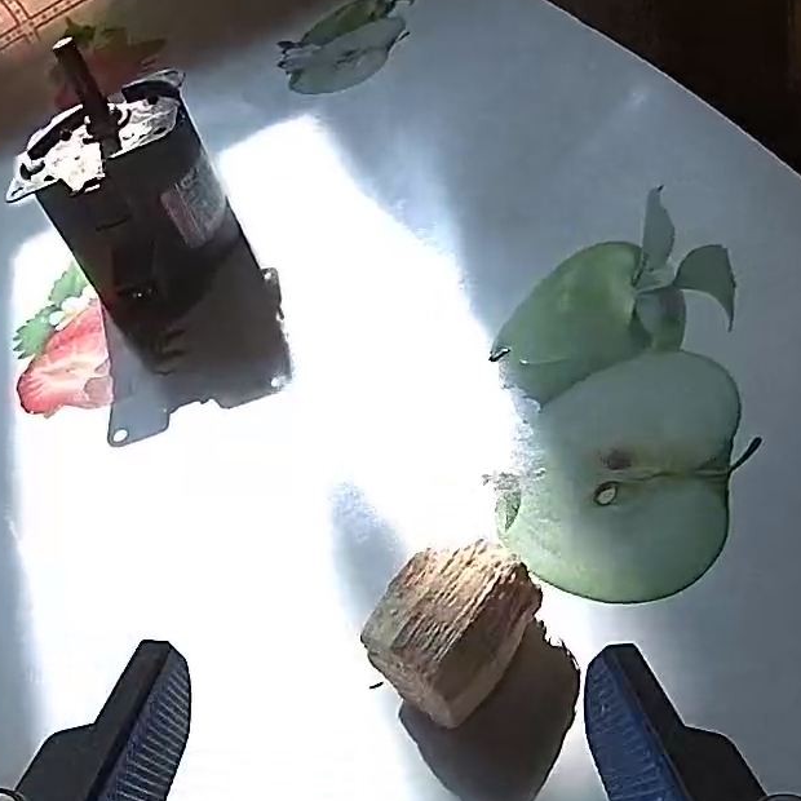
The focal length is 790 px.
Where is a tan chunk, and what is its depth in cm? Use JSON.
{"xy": [455, 629], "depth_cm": 13.3}
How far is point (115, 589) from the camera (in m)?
0.188
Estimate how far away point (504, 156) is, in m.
0.231
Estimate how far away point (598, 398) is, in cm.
17.4
